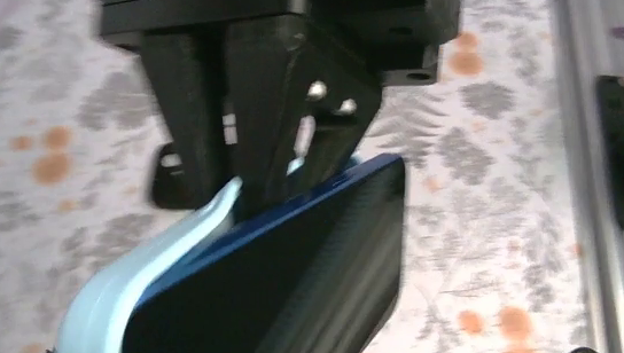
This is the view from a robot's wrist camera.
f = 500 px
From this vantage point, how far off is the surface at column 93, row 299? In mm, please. 86
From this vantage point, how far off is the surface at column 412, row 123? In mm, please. 556
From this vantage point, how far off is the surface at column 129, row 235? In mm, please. 479
